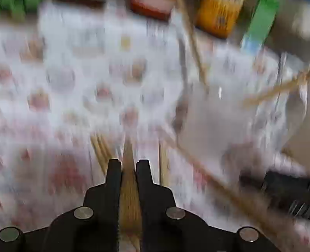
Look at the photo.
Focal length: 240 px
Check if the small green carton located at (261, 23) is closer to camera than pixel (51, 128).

no

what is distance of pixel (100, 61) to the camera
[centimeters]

Approximately 27.7cm.

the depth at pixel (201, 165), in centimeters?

That's 33.7cm.

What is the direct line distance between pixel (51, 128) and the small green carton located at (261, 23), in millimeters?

It comes to 357mm.

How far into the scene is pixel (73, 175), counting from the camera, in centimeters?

24.7cm from the camera.

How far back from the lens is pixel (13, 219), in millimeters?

The camera is 178mm from pixel (13, 219).

